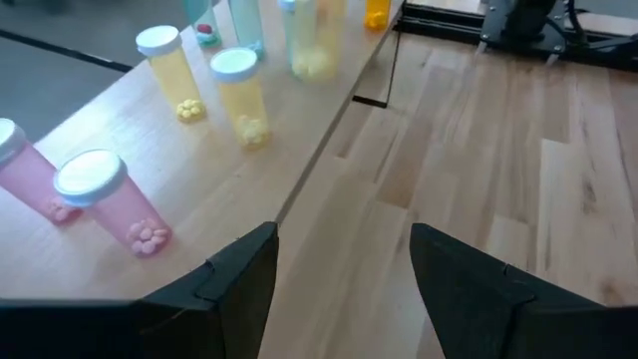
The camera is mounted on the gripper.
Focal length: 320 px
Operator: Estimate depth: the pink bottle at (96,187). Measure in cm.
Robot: 13.0 centimeters
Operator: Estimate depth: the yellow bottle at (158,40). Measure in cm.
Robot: 20.0 centimeters
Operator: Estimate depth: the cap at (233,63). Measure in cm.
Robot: 18.0 centimeters
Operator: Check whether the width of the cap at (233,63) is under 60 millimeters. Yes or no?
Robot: yes
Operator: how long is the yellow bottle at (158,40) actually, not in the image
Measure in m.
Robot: 0.065 meters
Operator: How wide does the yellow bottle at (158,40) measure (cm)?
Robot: 2.3 centimeters
